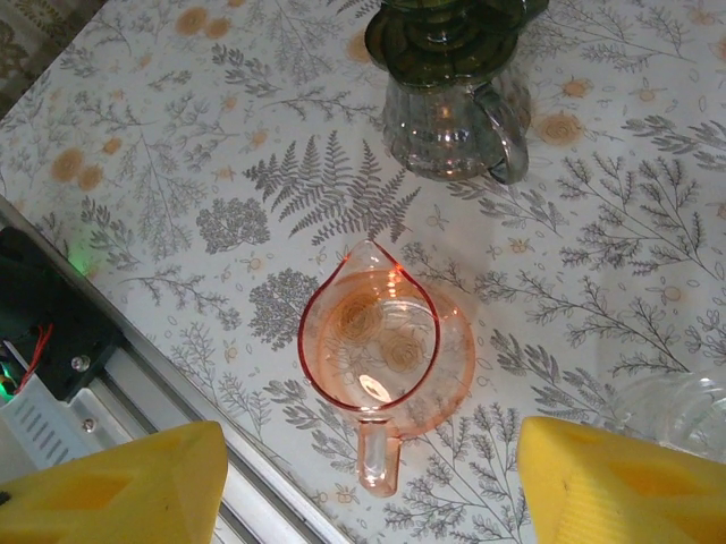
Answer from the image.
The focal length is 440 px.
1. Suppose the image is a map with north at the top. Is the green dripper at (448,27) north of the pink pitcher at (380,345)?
yes
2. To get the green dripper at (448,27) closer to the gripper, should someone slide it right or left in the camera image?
left
